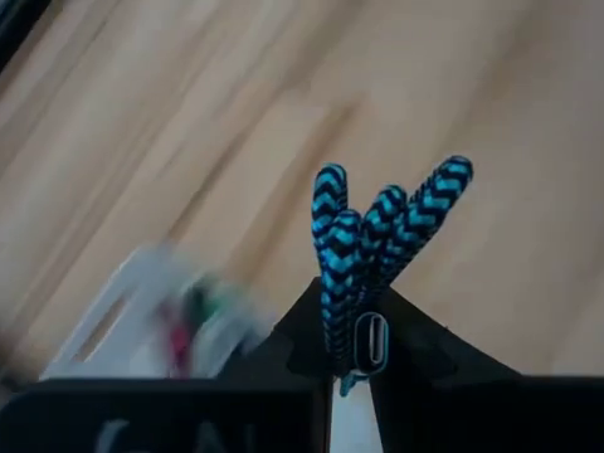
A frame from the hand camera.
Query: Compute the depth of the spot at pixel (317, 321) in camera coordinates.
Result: 77 millimetres
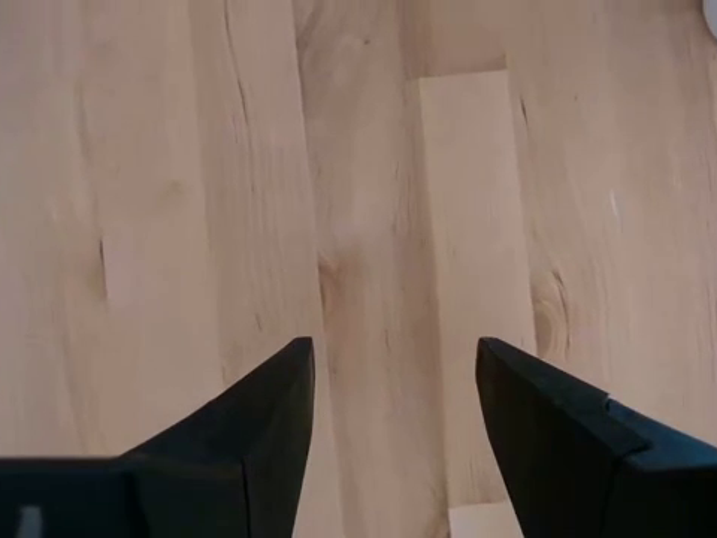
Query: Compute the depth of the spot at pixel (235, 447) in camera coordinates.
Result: 60 millimetres
